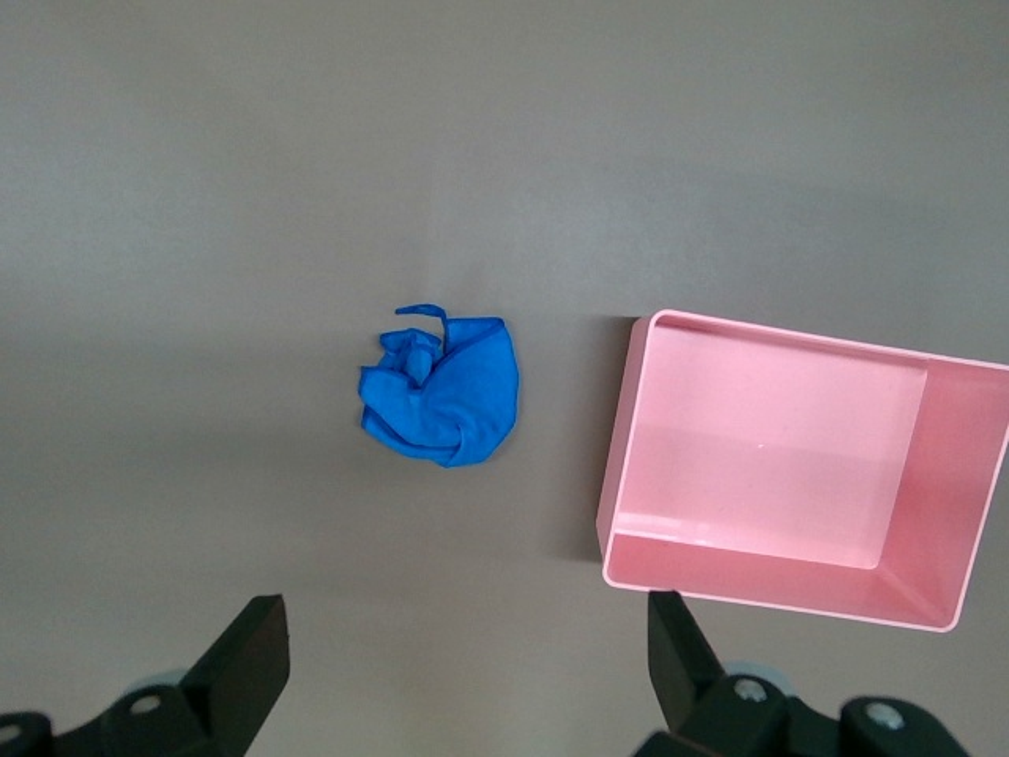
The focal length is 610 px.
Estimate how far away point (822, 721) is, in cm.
10.4
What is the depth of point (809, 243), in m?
0.59
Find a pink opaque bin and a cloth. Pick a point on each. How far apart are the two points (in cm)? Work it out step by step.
Pink opaque bin: pixel (793, 472), depth ≈ 61.7 cm
Cloth: pixel (439, 401), depth ≈ 57.1 cm
Difference in the image plane ≈ 36.2 cm
Depth difference = 61.7 - 57.1 = 4.6 cm
Distance = √(difference in the image plane² + depth difference²) = √(36.2² + 4.6²) = 36.5 cm
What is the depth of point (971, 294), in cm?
59.5
